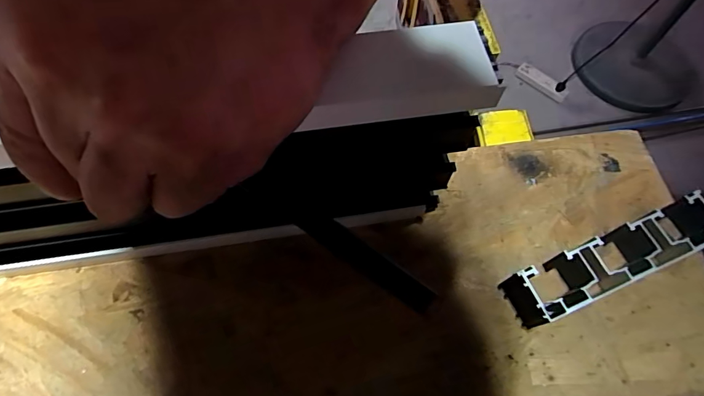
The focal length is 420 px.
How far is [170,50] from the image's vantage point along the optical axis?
119 millimetres

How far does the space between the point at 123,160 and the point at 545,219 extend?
265 millimetres

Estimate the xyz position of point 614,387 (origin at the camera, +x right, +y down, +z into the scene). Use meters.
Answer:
(0.155, 0.111, 0.252)

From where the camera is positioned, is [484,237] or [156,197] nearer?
[156,197]

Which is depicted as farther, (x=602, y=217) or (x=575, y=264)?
(x=602, y=217)

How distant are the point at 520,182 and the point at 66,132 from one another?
0.28 metres

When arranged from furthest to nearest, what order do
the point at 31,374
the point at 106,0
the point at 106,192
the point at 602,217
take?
the point at 602,217 → the point at 31,374 → the point at 106,192 → the point at 106,0

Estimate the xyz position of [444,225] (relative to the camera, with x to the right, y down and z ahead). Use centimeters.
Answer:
(6.3, 1.9, 29.3)

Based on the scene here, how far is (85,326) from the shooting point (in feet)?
0.86

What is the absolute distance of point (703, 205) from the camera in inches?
10.50

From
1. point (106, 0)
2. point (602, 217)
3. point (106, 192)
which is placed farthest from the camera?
point (602, 217)

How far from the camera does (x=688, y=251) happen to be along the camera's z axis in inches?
10.24

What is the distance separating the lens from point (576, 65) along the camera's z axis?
1575mm

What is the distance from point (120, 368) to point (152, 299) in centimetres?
4.2

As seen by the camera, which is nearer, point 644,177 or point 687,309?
point 687,309

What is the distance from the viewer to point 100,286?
272mm

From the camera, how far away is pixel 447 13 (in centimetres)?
39.8

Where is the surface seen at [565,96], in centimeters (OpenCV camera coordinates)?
(79.0, -37.8, 157.6)

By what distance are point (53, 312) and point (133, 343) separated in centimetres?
5.7

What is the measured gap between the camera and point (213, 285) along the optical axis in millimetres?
275

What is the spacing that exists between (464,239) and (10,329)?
0.961 feet

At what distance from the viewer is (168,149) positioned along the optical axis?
12.1 cm

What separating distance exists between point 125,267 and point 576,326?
0.958ft
